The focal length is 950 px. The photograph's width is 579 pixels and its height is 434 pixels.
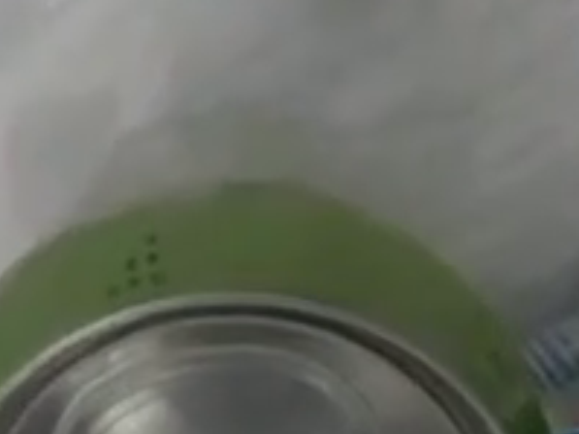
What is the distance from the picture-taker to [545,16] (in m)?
0.196

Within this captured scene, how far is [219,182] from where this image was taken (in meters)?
0.198

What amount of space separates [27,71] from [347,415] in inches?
5.17

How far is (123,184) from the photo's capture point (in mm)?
196

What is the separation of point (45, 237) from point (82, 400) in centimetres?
12.3

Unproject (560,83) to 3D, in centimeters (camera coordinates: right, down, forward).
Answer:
(5.4, -2.7, 19.9)

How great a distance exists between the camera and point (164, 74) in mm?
193

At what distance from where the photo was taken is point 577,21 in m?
0.197

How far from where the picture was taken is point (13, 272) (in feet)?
0.308

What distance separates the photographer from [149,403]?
0.264 ft

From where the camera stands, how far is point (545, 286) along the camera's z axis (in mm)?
207

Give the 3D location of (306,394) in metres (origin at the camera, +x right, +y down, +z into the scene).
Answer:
(0.001, 0.015, 0.082)

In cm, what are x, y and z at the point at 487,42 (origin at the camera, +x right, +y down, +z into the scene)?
(3.9, -3.5, 19.6)

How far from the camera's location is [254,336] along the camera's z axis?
8.0 cm
